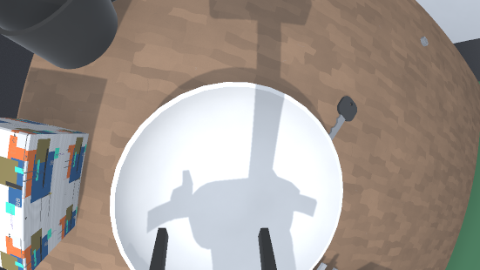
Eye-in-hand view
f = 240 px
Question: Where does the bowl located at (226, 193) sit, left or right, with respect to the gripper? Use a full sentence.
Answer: In this image, the bowl located at (226, 193) sits on the gripper's right.

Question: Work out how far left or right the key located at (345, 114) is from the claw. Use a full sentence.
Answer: The left/right displacement of the key located at (345, 114) relative to the tool tip is 13 cm right.

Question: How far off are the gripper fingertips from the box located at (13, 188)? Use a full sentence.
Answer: The distance from the fingertips to the box located at (13, 188) is 11 cm.

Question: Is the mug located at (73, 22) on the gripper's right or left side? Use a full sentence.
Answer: From the hand's current position, the mug located at (73, 22) is to the left.

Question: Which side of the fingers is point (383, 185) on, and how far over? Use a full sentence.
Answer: The TCP must translate sideways to align with point (383, 185), by 20 cm right.

